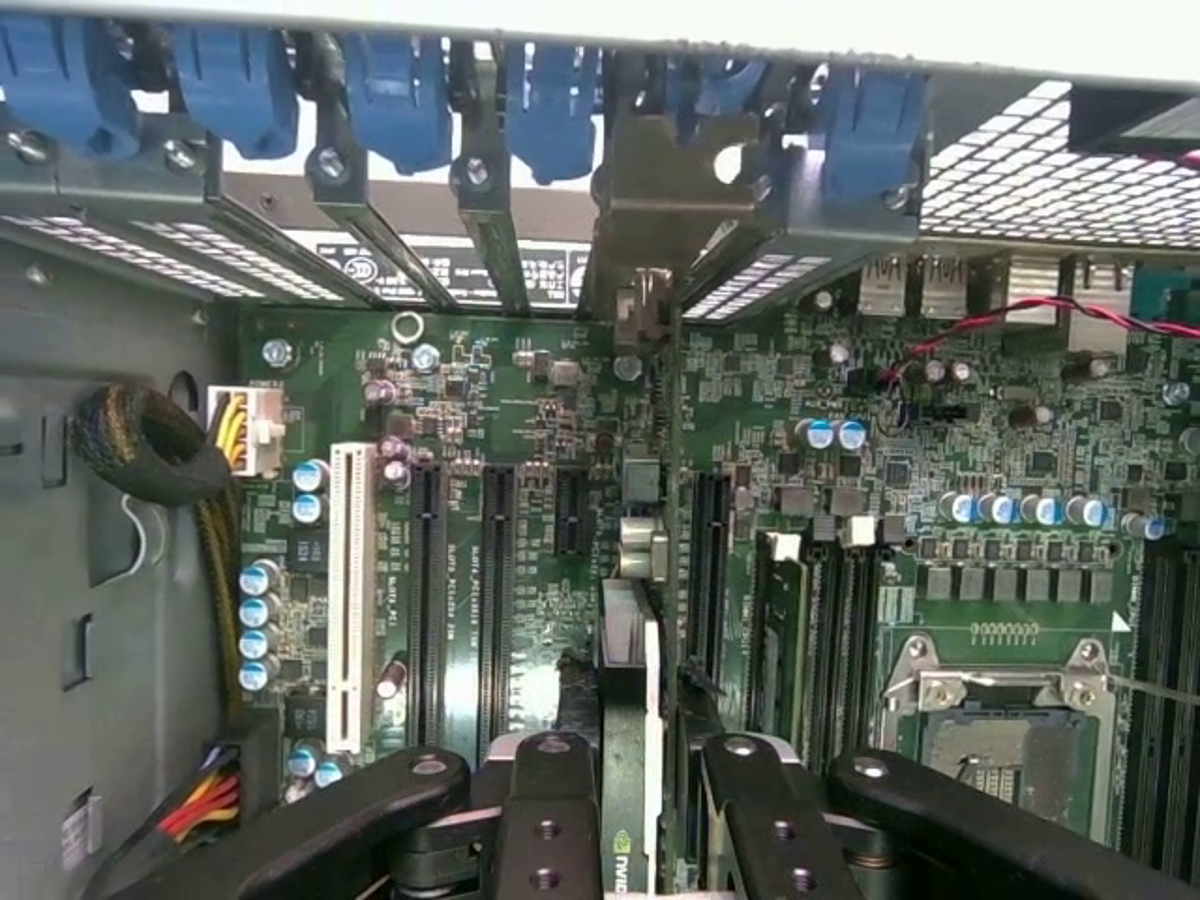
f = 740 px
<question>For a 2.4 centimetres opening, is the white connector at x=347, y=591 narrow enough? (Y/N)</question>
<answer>Y</answer>
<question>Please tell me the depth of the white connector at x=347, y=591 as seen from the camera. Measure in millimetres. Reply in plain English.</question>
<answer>Along the camera's viewing axis, the white connector at x=347, y=591 is 203 millimetres out.</answer>
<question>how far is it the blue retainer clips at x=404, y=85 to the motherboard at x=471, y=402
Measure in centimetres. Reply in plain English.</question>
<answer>The straight-line distance between the blue retainer clips at x=404, y=85 and the motherboard at x=471, y=402 is 12.9 centimetres.</answer>
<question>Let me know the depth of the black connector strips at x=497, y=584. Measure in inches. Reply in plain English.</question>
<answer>From the viewpoint of this photo, the black connector strips at x=497, y=584 is 8.5 inches away.</answer>
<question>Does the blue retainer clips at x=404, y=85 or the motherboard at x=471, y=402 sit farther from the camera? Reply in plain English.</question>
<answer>Of the blue retainer clips at x=404, y=85 and the motherboard at x=471, y=402, the one with the larger depth is the motherboard.</answer>
